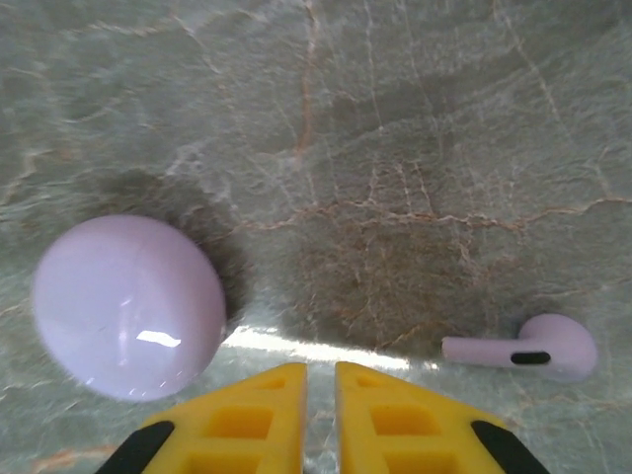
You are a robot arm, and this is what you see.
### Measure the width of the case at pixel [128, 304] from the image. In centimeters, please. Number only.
4.7

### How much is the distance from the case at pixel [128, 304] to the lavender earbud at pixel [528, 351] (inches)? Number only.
3.6

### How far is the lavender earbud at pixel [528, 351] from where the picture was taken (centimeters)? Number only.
8.4

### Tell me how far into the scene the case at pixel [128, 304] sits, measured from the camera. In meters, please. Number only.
0.089

